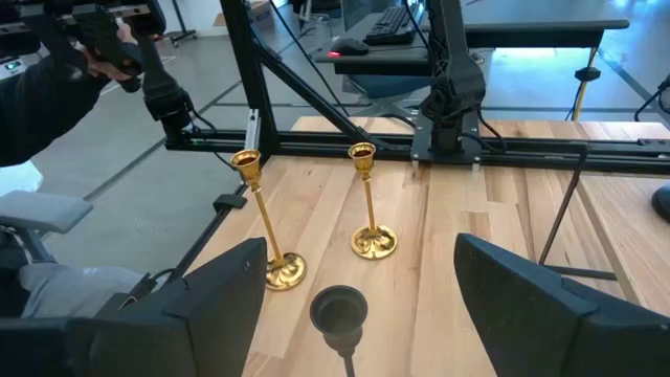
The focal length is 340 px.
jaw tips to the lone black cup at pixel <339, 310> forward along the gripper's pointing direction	0.07 m
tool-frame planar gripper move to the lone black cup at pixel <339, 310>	left: 0.01 m and down: 0.08 m
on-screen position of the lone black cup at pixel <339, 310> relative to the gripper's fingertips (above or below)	below
